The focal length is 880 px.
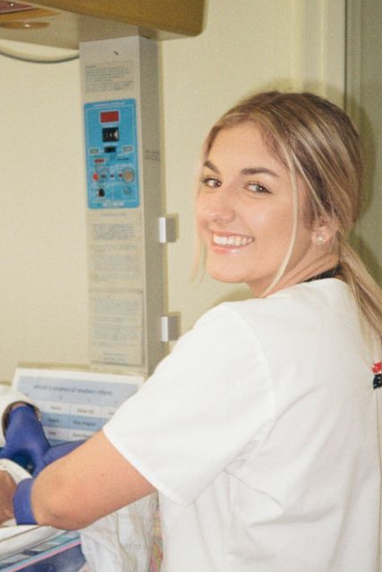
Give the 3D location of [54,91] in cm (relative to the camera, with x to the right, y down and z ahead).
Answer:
(-43, -62, 284)

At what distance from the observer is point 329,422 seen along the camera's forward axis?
1.03m

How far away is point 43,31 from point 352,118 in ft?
3.61

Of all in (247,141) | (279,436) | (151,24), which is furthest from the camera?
(151,24)

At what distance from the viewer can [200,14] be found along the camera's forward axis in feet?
5.45

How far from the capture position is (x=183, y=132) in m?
2.77

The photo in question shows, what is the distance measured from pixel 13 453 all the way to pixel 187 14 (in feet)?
2.87

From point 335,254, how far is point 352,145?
5.9 inches

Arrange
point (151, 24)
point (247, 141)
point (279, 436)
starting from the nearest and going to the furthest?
1. point (279, 436)
2. point (247, 141)
3. point (151, 24)

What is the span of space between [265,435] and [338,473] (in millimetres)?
123

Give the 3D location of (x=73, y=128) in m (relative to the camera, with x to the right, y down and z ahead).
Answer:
(-0.37, -0.50, 2.83)

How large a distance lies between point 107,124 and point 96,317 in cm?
37

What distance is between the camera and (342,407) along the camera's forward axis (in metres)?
1.05

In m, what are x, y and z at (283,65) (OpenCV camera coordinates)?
(0.28, -0.68, 2.74)

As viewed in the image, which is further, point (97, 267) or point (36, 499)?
point (97, 267)

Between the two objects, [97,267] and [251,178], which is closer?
[251,178]

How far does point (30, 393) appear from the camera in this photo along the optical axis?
69.5 inches

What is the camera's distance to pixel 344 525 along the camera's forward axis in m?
1.08

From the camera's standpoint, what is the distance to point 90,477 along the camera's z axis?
1.03m

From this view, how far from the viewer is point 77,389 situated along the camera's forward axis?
170 centimetres

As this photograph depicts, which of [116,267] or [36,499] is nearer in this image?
[36,499]

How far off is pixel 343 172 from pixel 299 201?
0.08 m

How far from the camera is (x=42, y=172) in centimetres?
286
